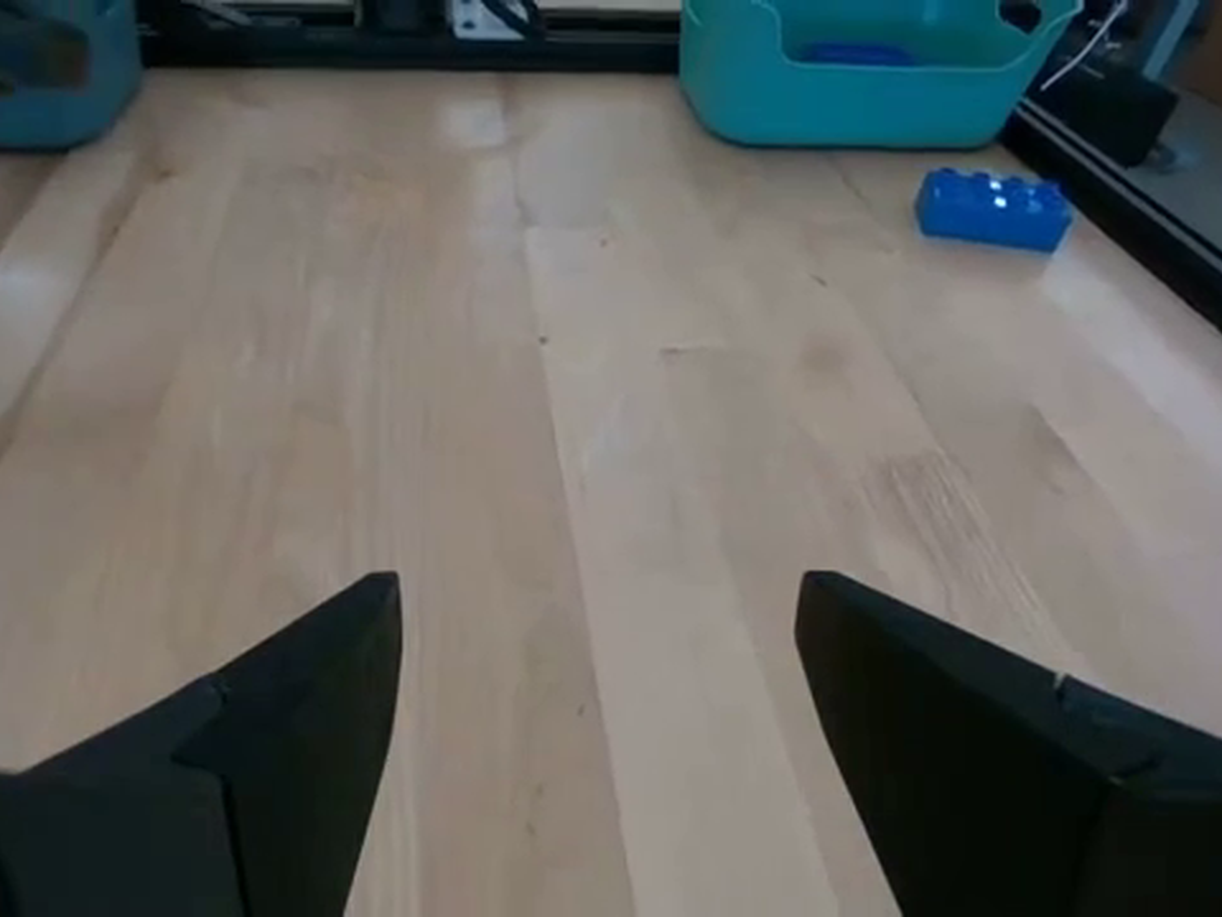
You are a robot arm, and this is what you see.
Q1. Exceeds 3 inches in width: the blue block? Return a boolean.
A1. false

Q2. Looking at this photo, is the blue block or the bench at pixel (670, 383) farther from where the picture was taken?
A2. The blue block is further away.

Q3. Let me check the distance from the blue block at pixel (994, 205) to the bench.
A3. It's about 8.2 inches.

